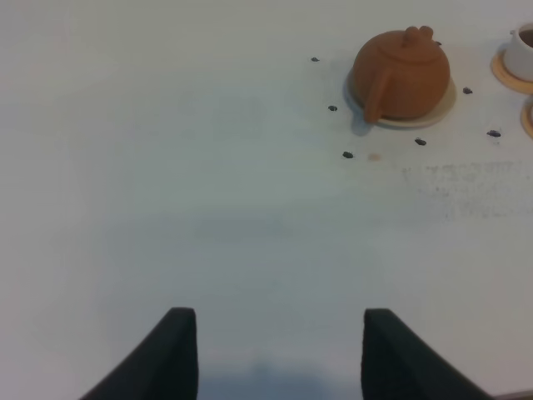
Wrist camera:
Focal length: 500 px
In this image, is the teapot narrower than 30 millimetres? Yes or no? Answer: No
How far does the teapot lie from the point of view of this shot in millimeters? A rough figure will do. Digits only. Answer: 431
